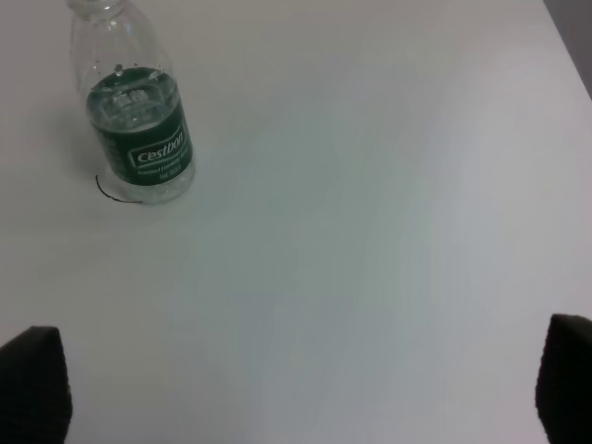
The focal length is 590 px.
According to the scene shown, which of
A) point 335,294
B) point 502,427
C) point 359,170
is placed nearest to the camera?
point 502,427

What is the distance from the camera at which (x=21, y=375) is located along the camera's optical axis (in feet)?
0.320

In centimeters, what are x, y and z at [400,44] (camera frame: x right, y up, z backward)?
(9.6, 16.3, -55.6)

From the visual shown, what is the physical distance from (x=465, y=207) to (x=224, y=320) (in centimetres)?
19.4

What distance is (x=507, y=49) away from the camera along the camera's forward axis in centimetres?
55.1

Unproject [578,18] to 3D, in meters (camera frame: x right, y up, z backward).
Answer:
(0.316, 0.228, -0.680)

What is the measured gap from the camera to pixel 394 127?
1.607 ft

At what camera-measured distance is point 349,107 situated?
505 mm

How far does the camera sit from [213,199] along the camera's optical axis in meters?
0.442

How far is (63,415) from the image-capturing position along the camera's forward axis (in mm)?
116

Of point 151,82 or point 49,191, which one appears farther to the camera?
point 49,191

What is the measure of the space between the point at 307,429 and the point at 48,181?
269 mm

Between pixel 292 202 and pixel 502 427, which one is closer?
pixel 502 427

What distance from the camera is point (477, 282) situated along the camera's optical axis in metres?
0.399

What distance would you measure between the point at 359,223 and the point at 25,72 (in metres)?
0.330

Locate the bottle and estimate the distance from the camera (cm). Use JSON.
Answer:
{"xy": [137, 128], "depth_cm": 37.5}

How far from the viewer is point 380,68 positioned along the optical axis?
0.536m

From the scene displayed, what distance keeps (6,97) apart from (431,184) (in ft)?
1.184
